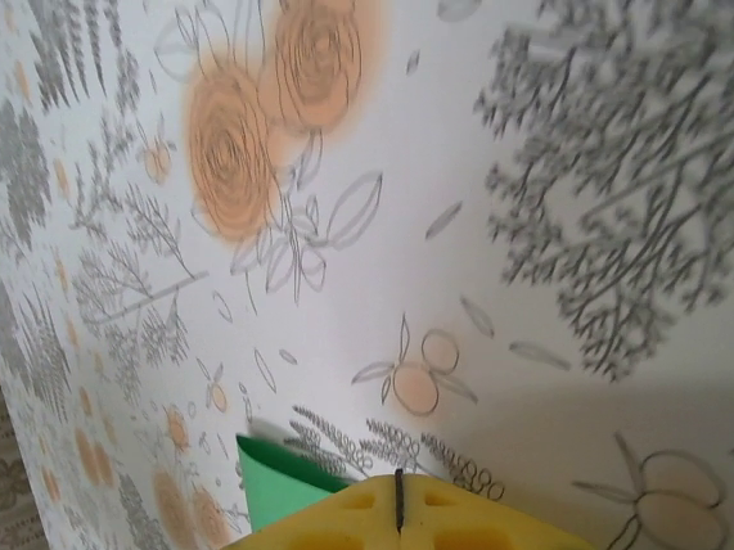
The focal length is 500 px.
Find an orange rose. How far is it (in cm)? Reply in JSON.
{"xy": [230, 167], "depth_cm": 12.7}
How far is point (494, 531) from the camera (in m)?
0.070
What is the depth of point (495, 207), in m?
0.077
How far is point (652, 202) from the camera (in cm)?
6.2
